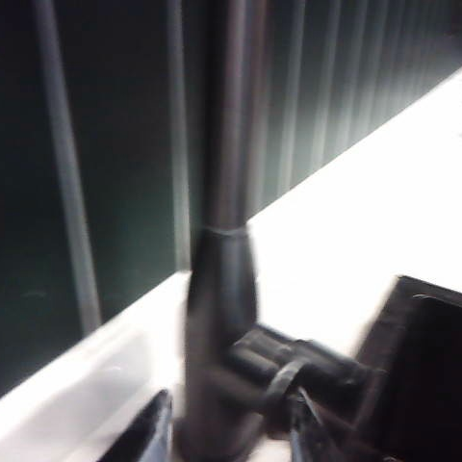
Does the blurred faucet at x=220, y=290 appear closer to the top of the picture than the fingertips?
Yes.

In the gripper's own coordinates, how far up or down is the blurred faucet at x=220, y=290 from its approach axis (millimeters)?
33 mm down.

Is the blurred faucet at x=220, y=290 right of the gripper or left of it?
Left.

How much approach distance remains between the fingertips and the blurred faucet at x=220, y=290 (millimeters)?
87 mm.

